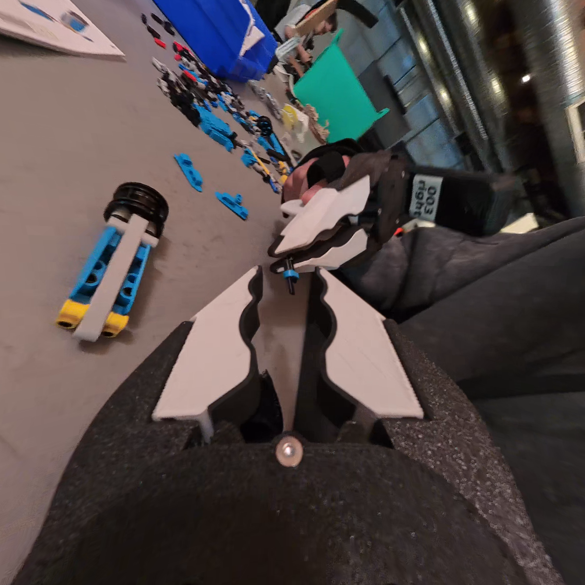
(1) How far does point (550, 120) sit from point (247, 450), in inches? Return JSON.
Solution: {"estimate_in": 182.4}
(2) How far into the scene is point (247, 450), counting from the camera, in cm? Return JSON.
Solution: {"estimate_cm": 5.2}
